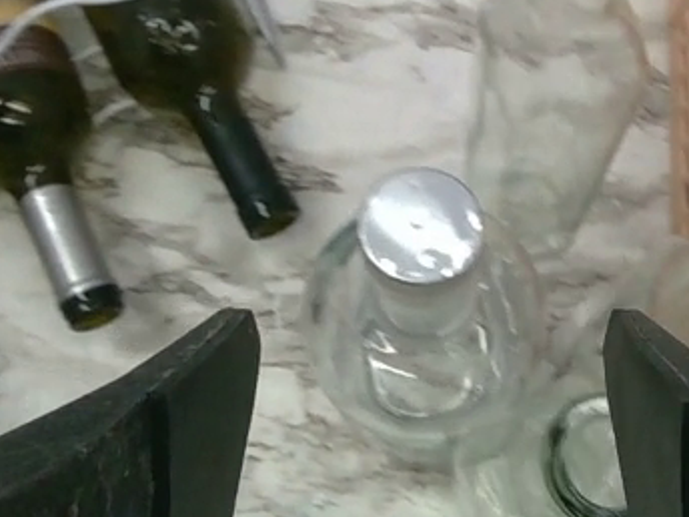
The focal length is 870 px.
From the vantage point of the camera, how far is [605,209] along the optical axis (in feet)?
1.527

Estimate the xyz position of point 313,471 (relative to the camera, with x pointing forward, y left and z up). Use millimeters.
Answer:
(442, 14, -105)

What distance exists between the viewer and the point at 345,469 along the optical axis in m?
0.440

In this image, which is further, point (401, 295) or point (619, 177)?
point (619, 177)

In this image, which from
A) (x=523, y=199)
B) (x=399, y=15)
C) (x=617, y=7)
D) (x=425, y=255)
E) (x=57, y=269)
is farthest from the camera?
(x=399, y=15)

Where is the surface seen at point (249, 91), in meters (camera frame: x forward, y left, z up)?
(0.508, 0.053, 0.096)

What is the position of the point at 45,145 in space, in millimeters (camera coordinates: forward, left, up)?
(448, 145, 56)

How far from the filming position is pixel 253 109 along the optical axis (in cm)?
50.5

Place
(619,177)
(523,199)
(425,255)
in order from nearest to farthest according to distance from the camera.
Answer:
1. (425,255)
2. (523,199)
3. (619,177)

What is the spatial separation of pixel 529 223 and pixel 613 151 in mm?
81

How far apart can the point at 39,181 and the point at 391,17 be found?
0.710 ft

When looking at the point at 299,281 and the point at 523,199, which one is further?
the point at 299,281

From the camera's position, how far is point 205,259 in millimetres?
481

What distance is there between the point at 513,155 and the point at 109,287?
0.675 feet

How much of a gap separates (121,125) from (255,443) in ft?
0.644

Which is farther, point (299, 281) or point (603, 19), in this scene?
point (299, 281)

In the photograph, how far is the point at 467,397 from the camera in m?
0.305

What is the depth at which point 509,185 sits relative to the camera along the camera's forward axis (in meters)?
0.366

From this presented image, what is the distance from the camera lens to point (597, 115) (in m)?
0.299

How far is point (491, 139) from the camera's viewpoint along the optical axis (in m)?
0.343

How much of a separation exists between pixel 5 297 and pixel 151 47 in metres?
0.155

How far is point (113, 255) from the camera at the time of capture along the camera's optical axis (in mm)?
487

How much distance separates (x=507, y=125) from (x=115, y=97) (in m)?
0.274
